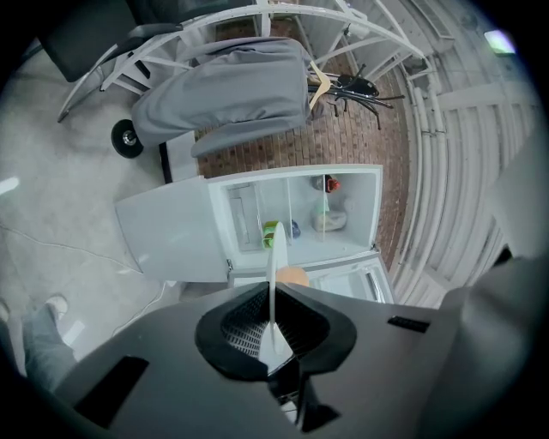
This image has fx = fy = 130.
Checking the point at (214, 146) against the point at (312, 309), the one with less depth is the point at (312, 309).
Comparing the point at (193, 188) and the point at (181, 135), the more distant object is the point at (181, 135).
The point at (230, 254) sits 0.63 m from the camera.
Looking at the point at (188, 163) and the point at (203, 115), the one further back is the point at (188, 163).
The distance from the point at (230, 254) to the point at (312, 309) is 0.63 m.
